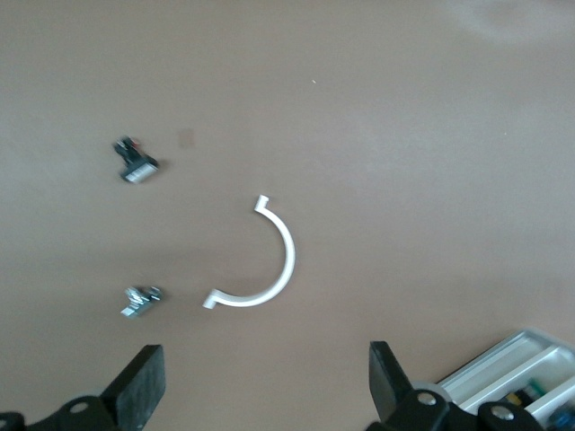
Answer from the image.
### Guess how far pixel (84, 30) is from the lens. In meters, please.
0.508 meters.

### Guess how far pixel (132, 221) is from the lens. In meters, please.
0.533 meters.

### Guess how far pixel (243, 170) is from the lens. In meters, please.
0.537 meters.

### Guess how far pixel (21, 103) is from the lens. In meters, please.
0.510 meters.

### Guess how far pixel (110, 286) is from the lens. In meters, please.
0.538 meters.

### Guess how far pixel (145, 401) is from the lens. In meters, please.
0.131 meters.

